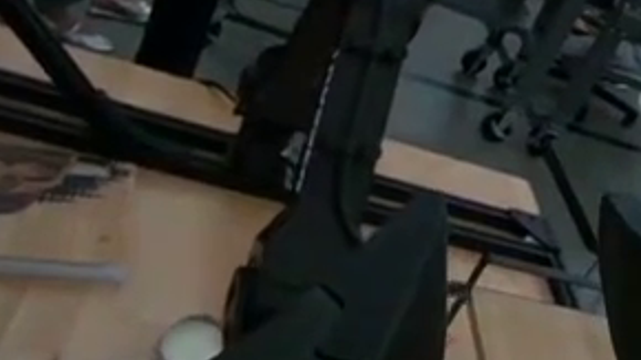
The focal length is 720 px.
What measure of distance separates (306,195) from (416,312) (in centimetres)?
34.3

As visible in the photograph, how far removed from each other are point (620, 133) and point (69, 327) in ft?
10.188

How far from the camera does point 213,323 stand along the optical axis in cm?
60.7

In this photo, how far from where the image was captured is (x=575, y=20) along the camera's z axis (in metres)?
2.693

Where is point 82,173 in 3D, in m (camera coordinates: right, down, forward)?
(-0.220, -0.009, 0.737)

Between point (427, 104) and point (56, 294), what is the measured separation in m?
2.329

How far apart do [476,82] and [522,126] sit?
350 millimetres

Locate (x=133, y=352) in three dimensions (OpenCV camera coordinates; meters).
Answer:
(-0.140, 0.131, 0.608)

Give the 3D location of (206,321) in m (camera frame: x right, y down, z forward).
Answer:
(-0.086, 0.110, 0.608)

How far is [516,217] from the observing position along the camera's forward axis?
90.1 cm

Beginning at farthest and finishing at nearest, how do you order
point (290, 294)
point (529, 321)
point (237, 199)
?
point (237, 199) → point (529, 321) → point (290, 294)

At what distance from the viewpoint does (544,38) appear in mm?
2676

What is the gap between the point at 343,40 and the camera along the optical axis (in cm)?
41.7

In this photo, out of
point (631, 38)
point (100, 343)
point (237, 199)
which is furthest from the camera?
point (631, 38)

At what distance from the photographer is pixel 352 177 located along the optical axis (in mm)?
417

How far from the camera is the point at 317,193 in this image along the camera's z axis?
1.366 feet

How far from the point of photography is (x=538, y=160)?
9.118 ft

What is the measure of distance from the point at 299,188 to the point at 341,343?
1.173 feet

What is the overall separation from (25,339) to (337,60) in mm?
334

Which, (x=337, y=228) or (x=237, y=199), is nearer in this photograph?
(x=337, y=228)

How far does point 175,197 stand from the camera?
2.503 ft

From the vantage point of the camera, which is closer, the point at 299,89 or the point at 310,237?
the point at 310,237

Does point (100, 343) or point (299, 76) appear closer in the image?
point (100, 343)
